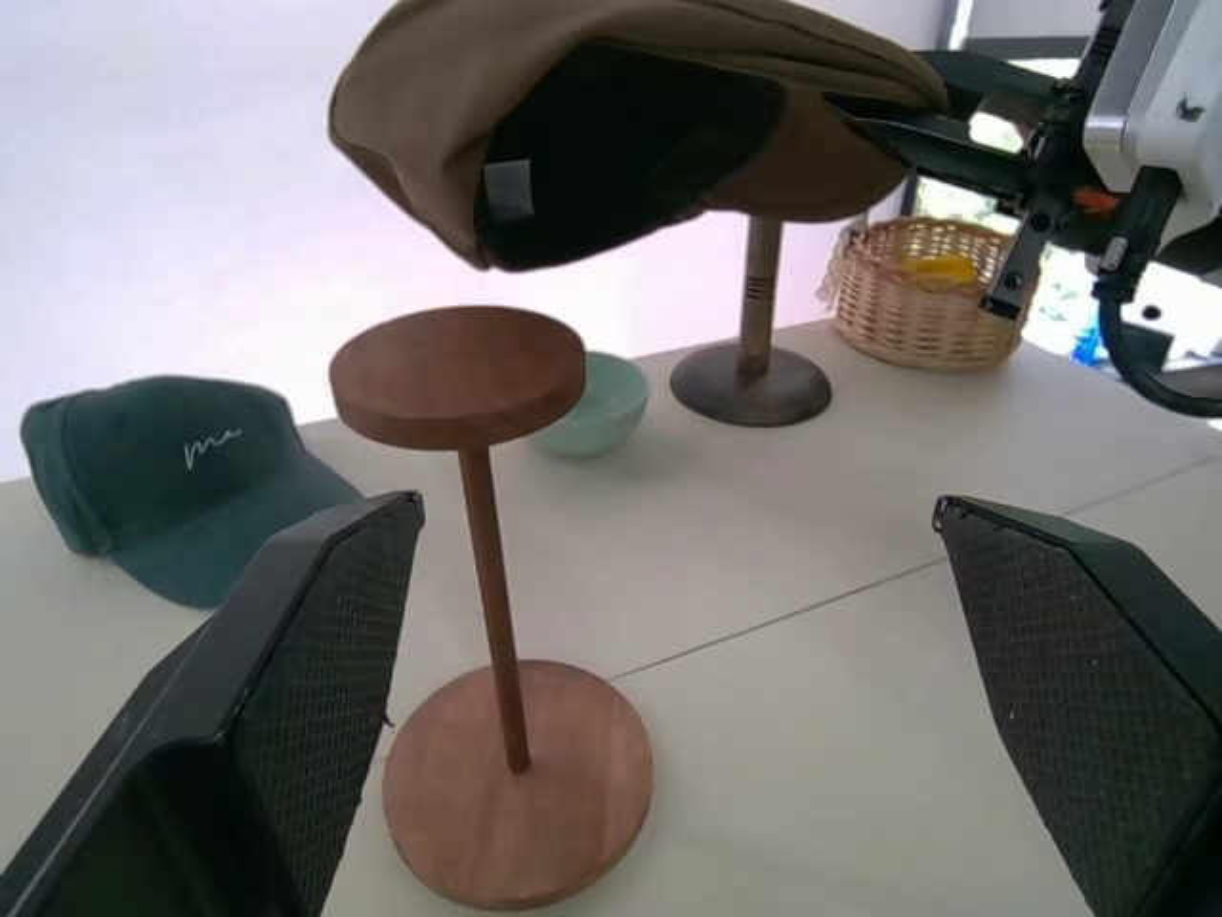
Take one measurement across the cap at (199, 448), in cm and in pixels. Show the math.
Real size ~ 18.6 cm
Edge pixels: (69, 547), (274, 393)
Apparent size = sqrt((274 - 69)**2 + (547 - 393)**2) = 256 px
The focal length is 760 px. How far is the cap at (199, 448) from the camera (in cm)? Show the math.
Depth = focal length * real size / apparent size = 760 * 18.6 / 256 = 55.2 cm
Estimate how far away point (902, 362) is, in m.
0.791
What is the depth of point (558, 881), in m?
0.335
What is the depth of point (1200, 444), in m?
0.669
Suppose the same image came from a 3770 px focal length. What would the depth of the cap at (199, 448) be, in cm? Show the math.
Depth = focal length * real size / apparent size = 3770 * 18.6 / 256 = 273.9 cm
